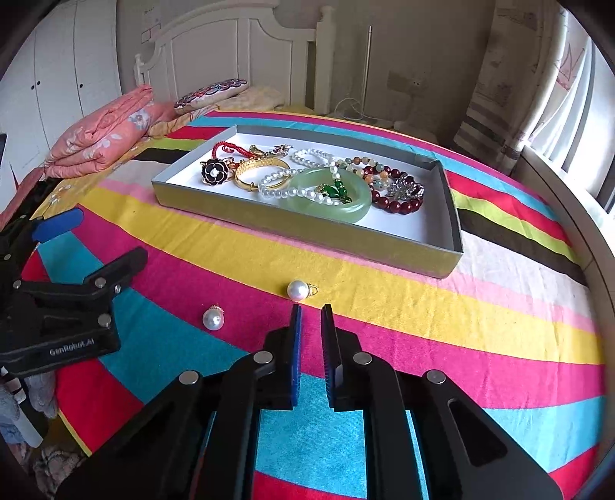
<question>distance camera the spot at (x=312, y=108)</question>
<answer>1019 mm</answer>
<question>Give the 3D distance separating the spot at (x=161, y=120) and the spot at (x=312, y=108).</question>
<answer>805 mm</answer>
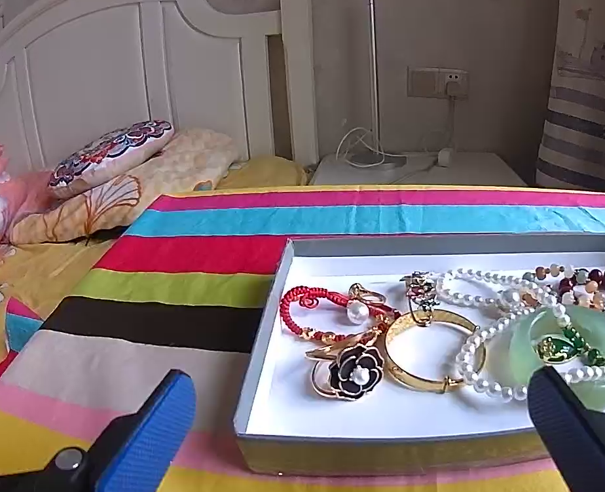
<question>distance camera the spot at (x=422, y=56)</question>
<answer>996 mm</answer>
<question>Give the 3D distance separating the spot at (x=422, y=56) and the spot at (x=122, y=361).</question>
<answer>1063 mm</answer>
